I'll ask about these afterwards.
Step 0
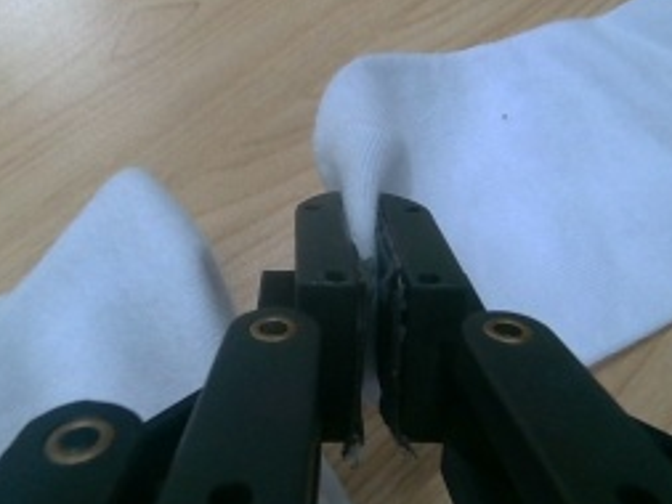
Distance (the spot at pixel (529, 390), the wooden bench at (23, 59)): 166 millimeters
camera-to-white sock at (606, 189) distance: 132 millimeters
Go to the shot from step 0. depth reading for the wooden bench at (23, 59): 164 millimeters
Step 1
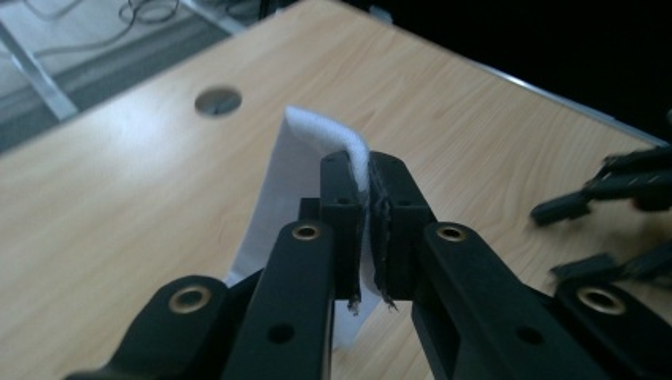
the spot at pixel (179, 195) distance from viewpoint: 296 millimeters
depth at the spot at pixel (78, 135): 333 millimeters
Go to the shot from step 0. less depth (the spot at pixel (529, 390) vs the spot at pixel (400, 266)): The spot at pixel (529, 390)
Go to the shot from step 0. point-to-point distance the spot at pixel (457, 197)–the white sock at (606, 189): 33 millimeters
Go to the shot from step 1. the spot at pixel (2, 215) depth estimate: 279 millimeters
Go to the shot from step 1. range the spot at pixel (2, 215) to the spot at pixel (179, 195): 140 millimeters
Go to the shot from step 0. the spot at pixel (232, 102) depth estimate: 156 millimeters
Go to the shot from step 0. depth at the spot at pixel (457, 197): 134 millimeters
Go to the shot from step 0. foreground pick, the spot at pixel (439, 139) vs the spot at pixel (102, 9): The spot at pixel (439, 139)
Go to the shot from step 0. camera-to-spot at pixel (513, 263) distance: 123 millimeters
